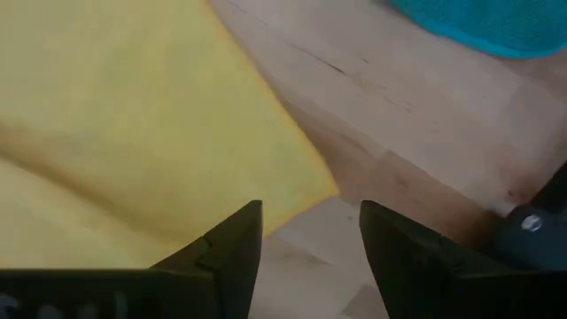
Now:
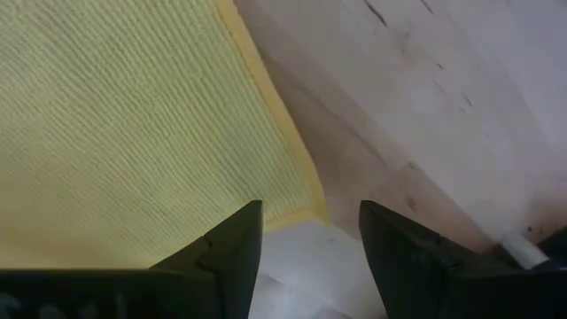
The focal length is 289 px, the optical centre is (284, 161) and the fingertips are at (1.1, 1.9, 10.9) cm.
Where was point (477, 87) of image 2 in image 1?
[415, 96]
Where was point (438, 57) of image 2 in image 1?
[383, 83]
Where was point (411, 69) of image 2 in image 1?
[368, 93]
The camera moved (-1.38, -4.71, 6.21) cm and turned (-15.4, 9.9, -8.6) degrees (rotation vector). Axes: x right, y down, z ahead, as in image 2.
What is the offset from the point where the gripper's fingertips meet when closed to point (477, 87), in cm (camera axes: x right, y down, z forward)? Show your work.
In image 1: (415, 96)
Lens distortion: small
Without the rotation = (415, 96) rotated by (15.4, -9.9, 8.6) degrees = (382, 33)
Shift in x = 382 - 477 = -95 px
Pixels from centre = 382 - 284 = 98 px
Depth = (focal length * move right - pixels from centre * move ahead) / shift = (289 * (-1.38) - 98 * 6.21) / (-95) = (-398.82 - 608.58) / (-95) = -1007.4 / (-95) = 10.6 cm
Right of the camera = (x - centre x) * depth / focal length = (477 - 284) * 10.6 / 289 = 7.1 cm
Down from the camera = (y - centre y) * depth / focal length = (87 - 161) * 10.6 / 289 = -2.7 cm
Offset = (right, down, depth) - fingertips = (7.1, -2.7, 10.6) - (1.1, 1.9, 10.9) = (6.0, -4.6, -0.3) cm
Between the fingers? no
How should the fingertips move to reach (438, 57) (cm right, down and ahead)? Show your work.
In image 1: (383, 83)
Lens distortion: small
Without the rotation = (383, 83) rotated by (15.4, -9.9, 8.6) degrees = (354, 11)
Shift in x = 354 - 438 = -84 px
Pixels from centre = 354 - 284 = 70 px
Depth = (focal length * move right - pixels from centre * move ahead) / shift = (289 * (-1.38) - 70 * 6.21) / (-84) = (-398.82 - 434.7) / (-84) = -833.52 / (-84) = 9.9 cm
Right of the camera = (x - centre x) * depth / focal length = (438 - 284) * 9.9 / 289 = 5.3 cm
Down from the camera = (y - centre y) * depth / focal length = (57 - 161) * 9.9 / 289 = -3.6 cm
Offset = (right, down, depth) - fingertips = (5.3, -3.6, 9.9) - (1.1, 1.9, 10.9) = (4.2, -5.5, -1.0) cm
Between the fingers? no
